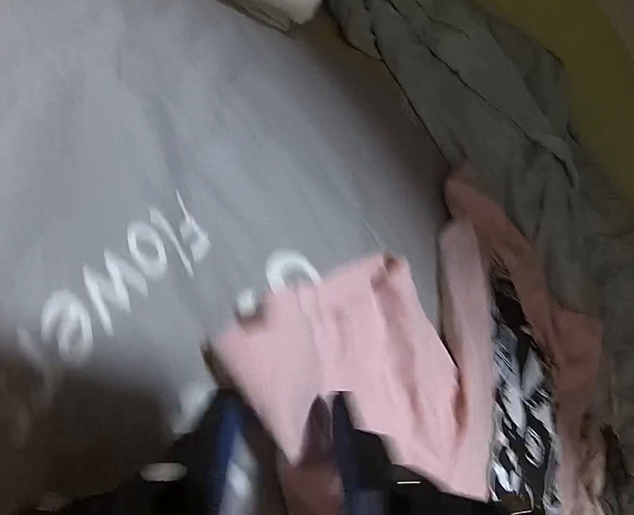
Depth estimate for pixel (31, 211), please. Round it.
9 cm.
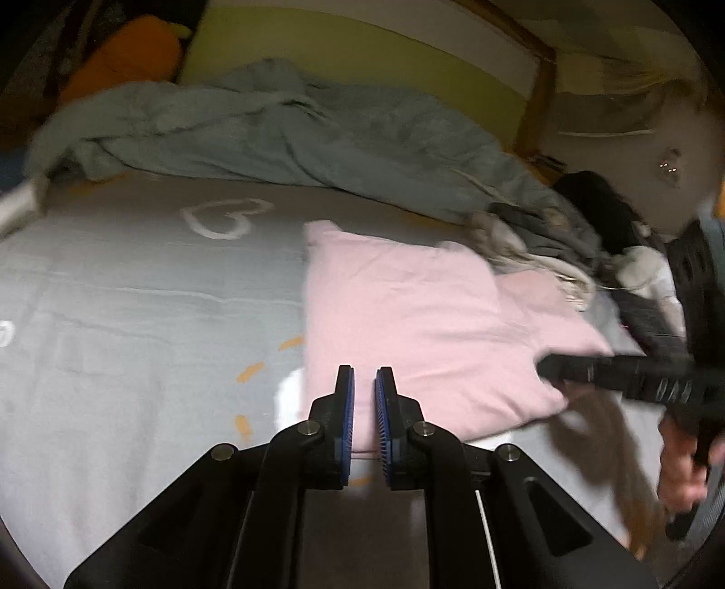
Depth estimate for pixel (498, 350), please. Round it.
15 cm.
